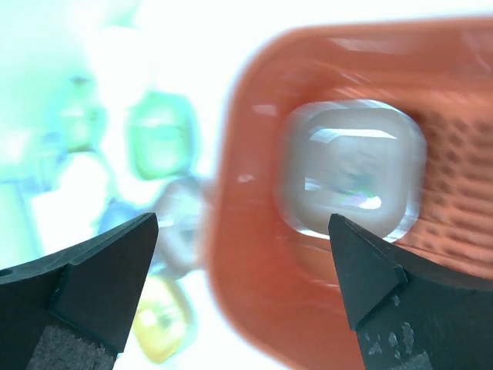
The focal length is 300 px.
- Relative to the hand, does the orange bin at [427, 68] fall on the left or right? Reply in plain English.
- With the gripper as reference, the orange bin sits to the right.
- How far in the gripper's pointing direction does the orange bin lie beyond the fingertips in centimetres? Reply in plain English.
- Measured along the approach axis, the fingertips are short of the orange bin by 16.5 centimetres.
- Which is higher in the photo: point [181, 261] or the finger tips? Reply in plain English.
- In the photo, the finger tips appear higher than point [181, 261].
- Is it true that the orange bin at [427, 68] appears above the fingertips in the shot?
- Yes.
